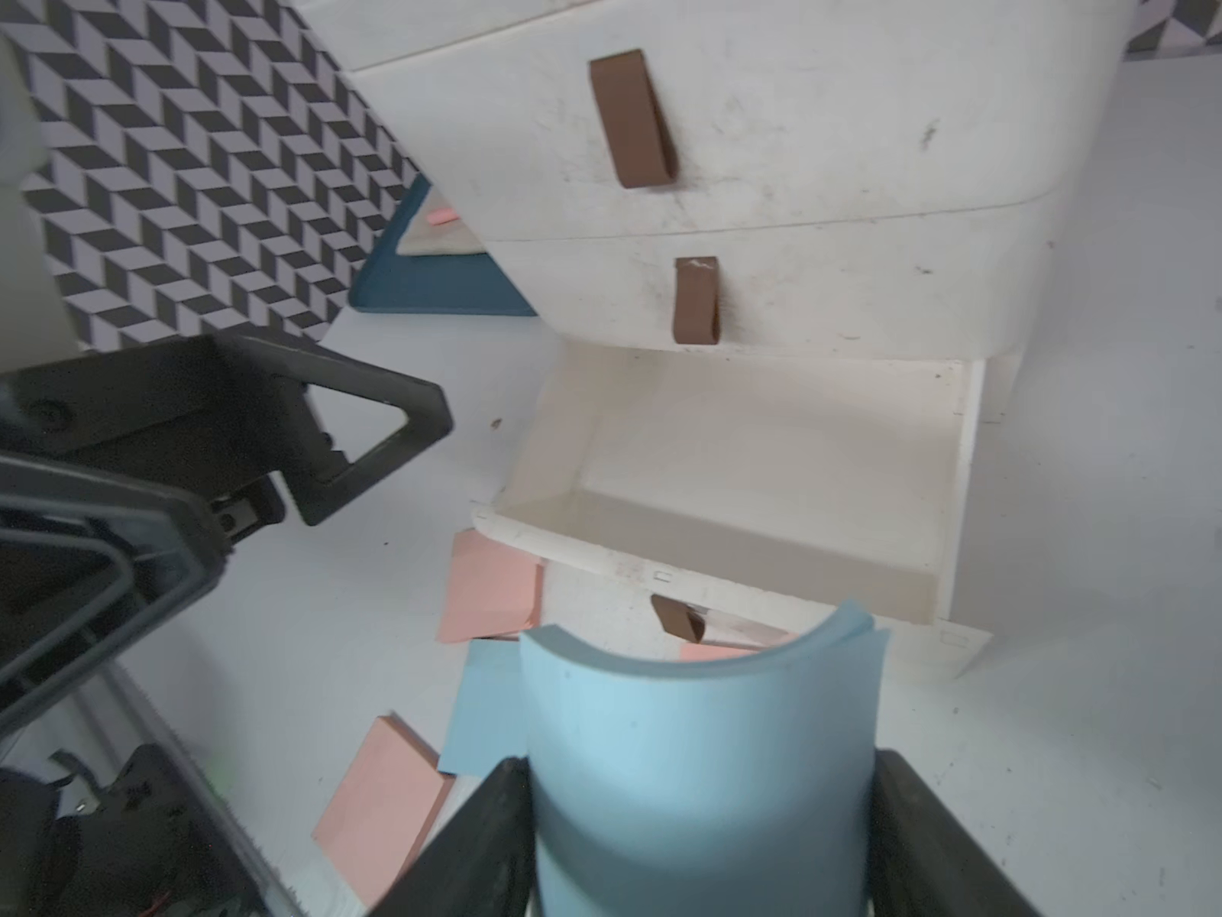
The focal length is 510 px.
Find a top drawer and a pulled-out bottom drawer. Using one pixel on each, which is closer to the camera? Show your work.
Top drawer: pixel (895, 106), depth ≈ 14.6 cm
Pulled-out bottom drawer: pixel (758, 485), depth ≈ 31.0 cm
Depths: 14.6 < 31.0
Closer: top drawer
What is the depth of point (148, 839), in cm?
34.2
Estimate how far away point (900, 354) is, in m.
0.24
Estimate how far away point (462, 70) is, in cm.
18.1
